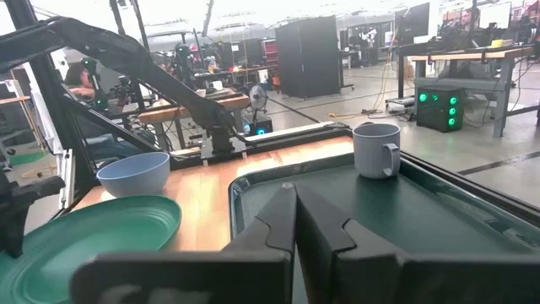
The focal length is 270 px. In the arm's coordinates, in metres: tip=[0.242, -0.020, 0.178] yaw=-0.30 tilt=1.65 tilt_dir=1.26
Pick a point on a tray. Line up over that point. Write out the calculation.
Tray: at (422, 220)
Where the gripper would land: below the picture
Offset right in the picture ≈ 0.185 m
Offset up in the picture ≈ 0.248 m
Picture right, in the arm's axes = (cos(yaw), sin(yaw)) = (cos(-0.30), sin(-0.30)) = (0.955, -0.296)
Picture up, in the arm's axes = (-sin(yaw), cos(yaw)) = (0.296, 0.955)
Move = offset right · picture right + offset up · picture up = 0.185 · (0.955, -0.296) + 0.248 · (0.296, 0.955) = (0.250, 0.182) m
Goal = tip + move = (0.242, -0.020) + (0.250, 0.182) = (0.492, 0.162) m
Length of the move = √(0.250² + 0.182²) = 0.309 m
Lined up before the move (within 0.02 m)? 0.309 ≥ 0.02, so no
